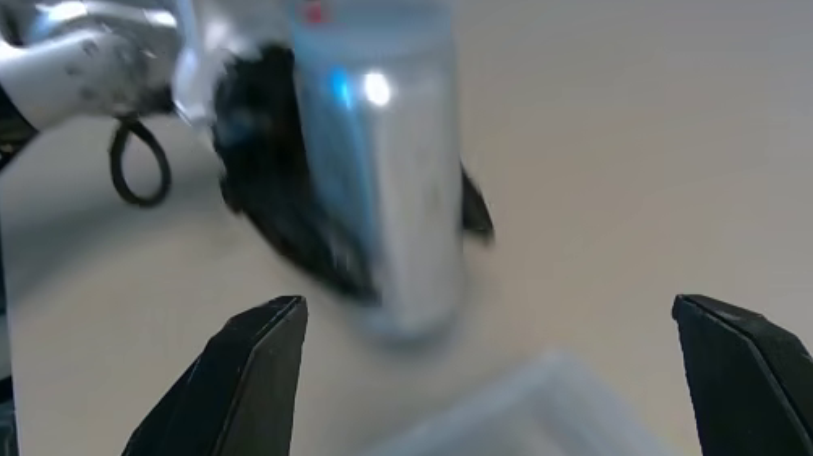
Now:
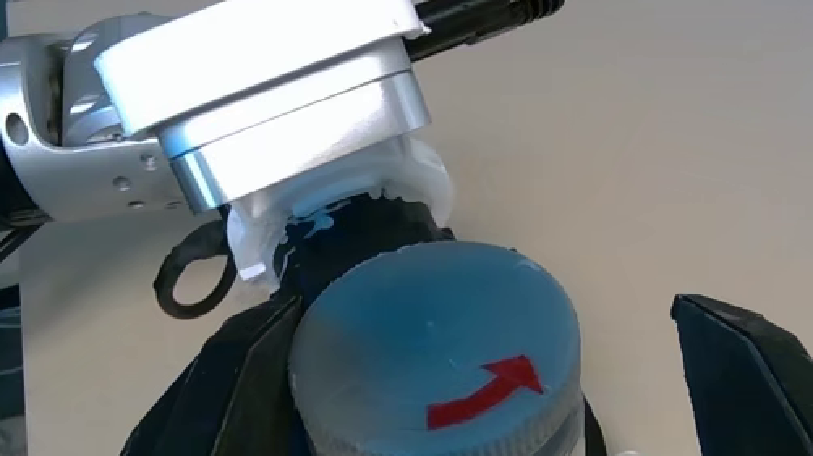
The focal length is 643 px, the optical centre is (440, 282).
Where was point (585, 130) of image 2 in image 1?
[504, 118]
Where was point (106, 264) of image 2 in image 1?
[77, 258]
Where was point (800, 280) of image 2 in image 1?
[699, 199]
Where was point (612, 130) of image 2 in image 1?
[528, 115]
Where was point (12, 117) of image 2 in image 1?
out of view
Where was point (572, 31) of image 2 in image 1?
[489, 53]
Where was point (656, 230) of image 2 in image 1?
[570, 179]
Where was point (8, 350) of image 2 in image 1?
out of view
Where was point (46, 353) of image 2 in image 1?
[21, 328]
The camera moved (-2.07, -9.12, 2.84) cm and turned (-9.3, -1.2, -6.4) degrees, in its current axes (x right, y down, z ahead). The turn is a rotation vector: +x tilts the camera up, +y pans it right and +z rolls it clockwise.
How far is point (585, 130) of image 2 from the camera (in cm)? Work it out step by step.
In image 1: (504, 118)
Lens distortion: small
Without the rotation = (504, 118) rotated by (9.3, 1.2, 6.4) degrees = (547, 10)
Disparity in y = 10 - 130 = -120 px
Pixels from centre = 10 - 282 = -272 px
Depth = (focal length * move down - pixels from centre * move ahead) / disparity = (643 * (-9.12) - (-272) * 2.84) / (-120) = (-5864.16 - (-772.48)) / (-120) = -5091.68 / (-120) = 42.4 cm
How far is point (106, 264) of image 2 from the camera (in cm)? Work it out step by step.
In image 1: (77, 258)
Lens distortion: small
Without the rotation = (77, 258) rotated by (9.3, 1.2, 6.4) degrees = (97, 112)
Disparity in y = 112 - 264 = -152 px
Pixels from centre = 112 - 282 = -170 px
Depth = (focal length * move down - pixels from centre * move ahead) / disparity = (643 * (-9.12) - (-170) * 2.84) / (-152) = (-5864.16 - (-482.8)) / (-152) = -5381.36 / (-152) = 35.4 cm
